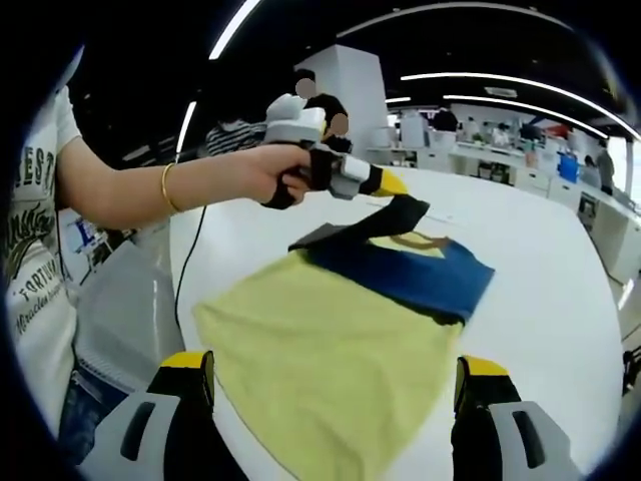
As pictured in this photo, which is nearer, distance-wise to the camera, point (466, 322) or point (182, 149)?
point (466, 322)

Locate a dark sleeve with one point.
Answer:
(386, 215)

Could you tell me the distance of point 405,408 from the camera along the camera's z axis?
0.503 feet

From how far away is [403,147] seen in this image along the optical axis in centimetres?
226.3

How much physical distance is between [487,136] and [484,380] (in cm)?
609.2

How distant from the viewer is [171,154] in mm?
3768

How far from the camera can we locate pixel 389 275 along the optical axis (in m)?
0.318

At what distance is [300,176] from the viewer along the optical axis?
0.733 ft

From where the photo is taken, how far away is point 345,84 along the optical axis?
2208mm

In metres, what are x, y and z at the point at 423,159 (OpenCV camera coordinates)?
(1.061, -1.148, 2.112)

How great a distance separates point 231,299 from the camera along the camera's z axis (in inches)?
12.95

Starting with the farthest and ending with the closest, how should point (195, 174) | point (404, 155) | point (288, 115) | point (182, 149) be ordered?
point (182, 149) → point (404, 155) → point (288, 115) → point (195, 174)

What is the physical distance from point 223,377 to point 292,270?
0.725 feet

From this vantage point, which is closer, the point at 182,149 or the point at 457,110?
the point at 182,149

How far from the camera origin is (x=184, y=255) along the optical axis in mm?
531

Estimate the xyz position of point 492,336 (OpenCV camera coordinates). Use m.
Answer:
(0.195, 0.094, 0.191)

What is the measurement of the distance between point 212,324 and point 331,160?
11.30 inches

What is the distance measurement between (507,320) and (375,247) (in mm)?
266
